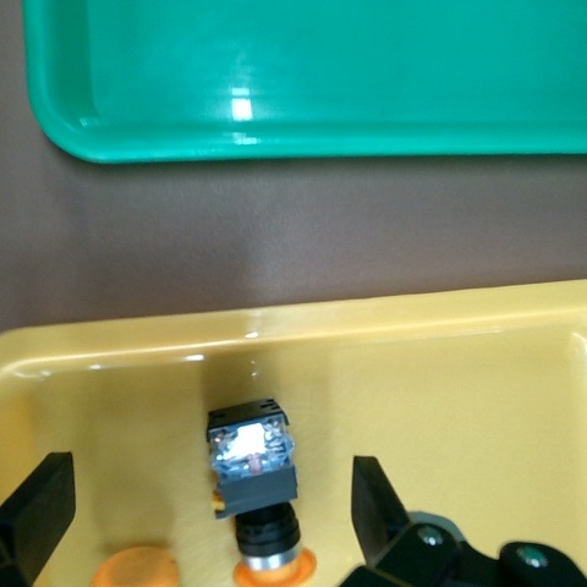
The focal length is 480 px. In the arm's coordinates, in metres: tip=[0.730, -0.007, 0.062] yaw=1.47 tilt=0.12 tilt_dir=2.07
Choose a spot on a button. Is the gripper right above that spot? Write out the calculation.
Button: at (251, 462)
Going straight down, the gripper lands at: (213, 430)
Error right in the picture ≈ 0.015 m
Error up in the picture ≈ -0.014 m
Picture right, in the arm's axes = (cos(yaw), sin(yaw)) = (cos(1.47), sin(1.47)) = (0.101, 0.995)
Picture up, in the arm's axes = (-sin(yaw), cos(yaw)) = (-0.995, 0.101)
Move = error right · picture right + error up · picture up = 0.015 · (0.101, 0.995) + (-0.014) · (-0.995, 0.101) = (0.015, 0.014) m
New position = tip + move = (0.730, -0.007) + (0.015, 0.014) = (0.745, 0.007) m
Length of the move = √(0.015² + 0.014²) = 0.021 m
Lined up (within 0.02 m)? 0.021 ≥ 0.02, so no
